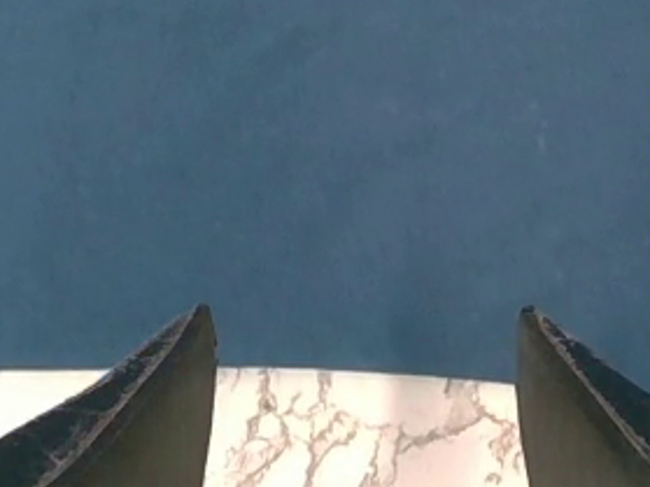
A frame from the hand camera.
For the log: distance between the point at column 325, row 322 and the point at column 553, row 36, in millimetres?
about 114 mm

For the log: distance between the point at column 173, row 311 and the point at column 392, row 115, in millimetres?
about 86 mm

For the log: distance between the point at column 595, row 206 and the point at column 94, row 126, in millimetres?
about 151 mm

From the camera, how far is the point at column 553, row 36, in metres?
about 0.278 m

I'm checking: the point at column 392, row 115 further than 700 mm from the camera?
no

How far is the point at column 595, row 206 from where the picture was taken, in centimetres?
about 26.5 cm

